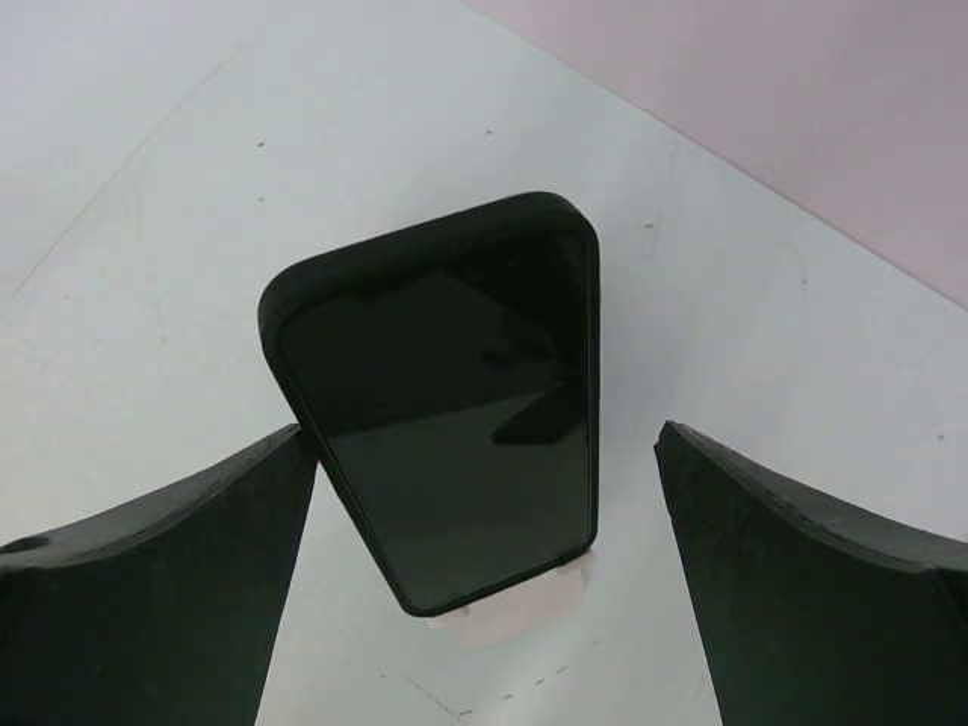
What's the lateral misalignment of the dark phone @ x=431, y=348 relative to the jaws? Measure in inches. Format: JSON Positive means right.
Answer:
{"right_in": -0.5}
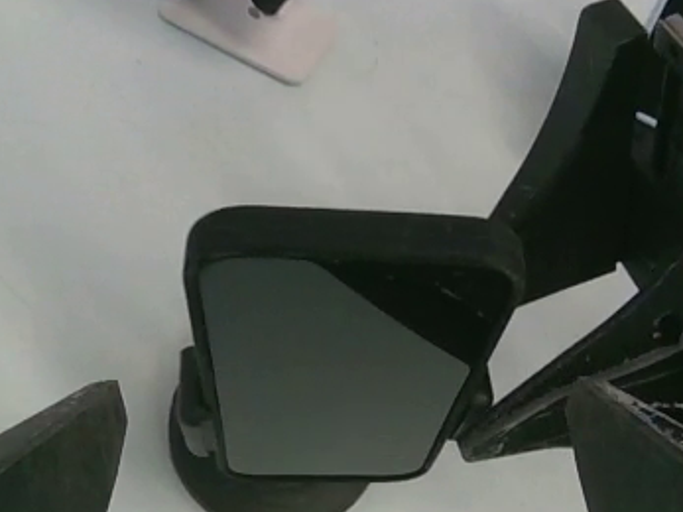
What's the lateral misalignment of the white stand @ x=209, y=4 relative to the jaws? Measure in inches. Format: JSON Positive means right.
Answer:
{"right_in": -3.7}
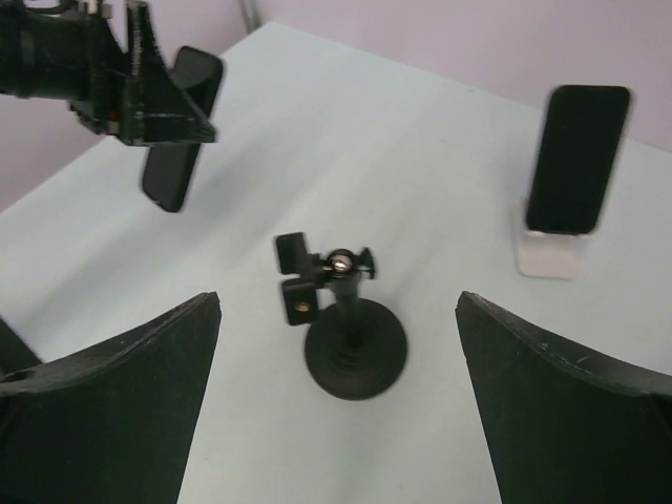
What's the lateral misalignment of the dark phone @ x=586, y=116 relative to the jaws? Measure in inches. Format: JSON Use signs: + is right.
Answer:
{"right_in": 9.4}
